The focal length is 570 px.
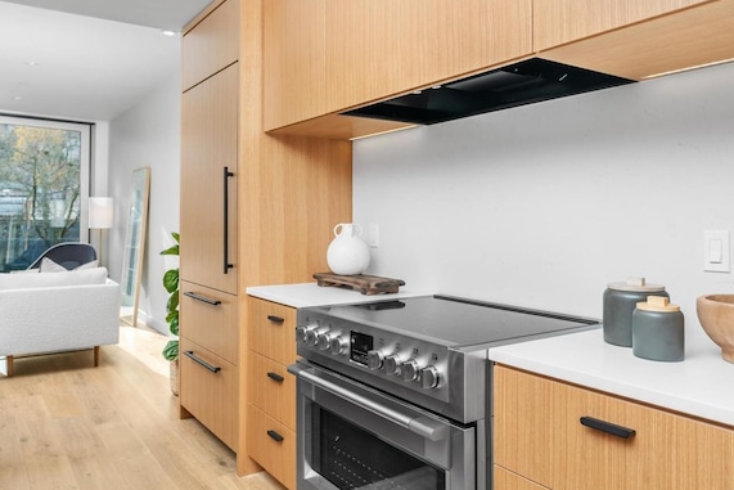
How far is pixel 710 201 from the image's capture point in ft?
4.80

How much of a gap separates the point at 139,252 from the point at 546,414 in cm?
608

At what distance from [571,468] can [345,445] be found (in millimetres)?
864

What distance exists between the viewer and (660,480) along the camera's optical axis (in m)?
1.03

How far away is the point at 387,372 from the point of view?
61.8 inches

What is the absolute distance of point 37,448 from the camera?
2978 mm

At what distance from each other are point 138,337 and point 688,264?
17.8 ft

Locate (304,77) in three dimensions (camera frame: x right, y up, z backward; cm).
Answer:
(-26, 68, -231)

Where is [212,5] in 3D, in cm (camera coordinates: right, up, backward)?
(-79, 123, -291)

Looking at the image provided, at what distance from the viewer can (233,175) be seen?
2.67m

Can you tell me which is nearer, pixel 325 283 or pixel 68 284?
pixel 325 283

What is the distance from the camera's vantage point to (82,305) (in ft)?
14.9

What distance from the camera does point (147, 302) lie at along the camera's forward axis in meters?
6.49

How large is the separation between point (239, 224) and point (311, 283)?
1.45ft

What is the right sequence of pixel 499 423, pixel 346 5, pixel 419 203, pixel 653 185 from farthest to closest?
pixel 419 203 → pixel 346 5 → pixel 653 185 → pixel 499 423

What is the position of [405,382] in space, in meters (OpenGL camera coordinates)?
(0.10, -0.37, -1.51)

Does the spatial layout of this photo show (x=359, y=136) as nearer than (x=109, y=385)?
Yes

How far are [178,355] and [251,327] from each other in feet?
4.62

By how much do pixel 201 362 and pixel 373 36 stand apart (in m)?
1.95

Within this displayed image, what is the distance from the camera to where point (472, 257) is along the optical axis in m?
2.18

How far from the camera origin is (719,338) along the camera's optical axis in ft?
3.93

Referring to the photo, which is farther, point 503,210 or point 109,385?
point 109,385

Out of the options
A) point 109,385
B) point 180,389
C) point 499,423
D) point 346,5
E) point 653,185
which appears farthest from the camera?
point 109,385
